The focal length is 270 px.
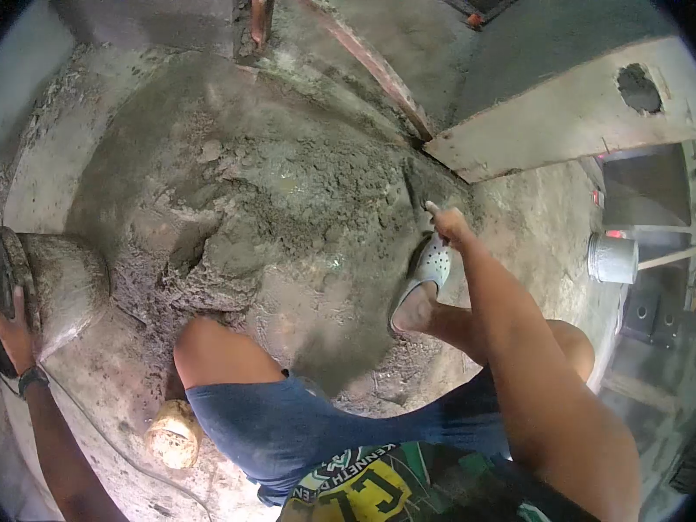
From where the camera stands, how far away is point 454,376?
875 millimetres

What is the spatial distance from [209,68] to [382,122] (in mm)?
559

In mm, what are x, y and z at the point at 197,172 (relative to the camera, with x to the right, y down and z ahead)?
(-368, -222, 558)

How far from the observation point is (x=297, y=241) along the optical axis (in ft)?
2.092

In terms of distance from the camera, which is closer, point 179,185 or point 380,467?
point 380,467

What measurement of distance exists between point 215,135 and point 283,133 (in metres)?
0.176

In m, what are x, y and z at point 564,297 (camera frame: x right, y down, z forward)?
(1.194, 0.183, 1.109)

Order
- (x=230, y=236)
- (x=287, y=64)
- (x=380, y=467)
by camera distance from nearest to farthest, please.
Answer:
(x=380, y=467) → (x=230, y=236) → (x=287, y=64)

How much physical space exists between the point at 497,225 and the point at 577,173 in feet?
3.310

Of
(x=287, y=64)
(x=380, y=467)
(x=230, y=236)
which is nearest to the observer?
(x=380, y=467)

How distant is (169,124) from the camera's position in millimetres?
542

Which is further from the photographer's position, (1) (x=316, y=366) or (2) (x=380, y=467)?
(1) (x=316, y=366)

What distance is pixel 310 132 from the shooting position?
0.634 meters

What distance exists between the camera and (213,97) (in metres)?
0.568

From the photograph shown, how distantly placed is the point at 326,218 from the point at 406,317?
320 mm

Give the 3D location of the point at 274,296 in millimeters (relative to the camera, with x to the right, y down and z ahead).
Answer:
(-181, 89, 645)

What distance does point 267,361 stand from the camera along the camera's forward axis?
0.401 meters

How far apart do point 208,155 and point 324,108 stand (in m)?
0.334

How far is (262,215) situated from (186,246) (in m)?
0.202

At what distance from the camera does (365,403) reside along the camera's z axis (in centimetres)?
72.6

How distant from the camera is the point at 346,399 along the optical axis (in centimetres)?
71.1

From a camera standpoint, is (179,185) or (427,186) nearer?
(179,185)

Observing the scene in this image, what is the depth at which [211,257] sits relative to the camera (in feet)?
1.668
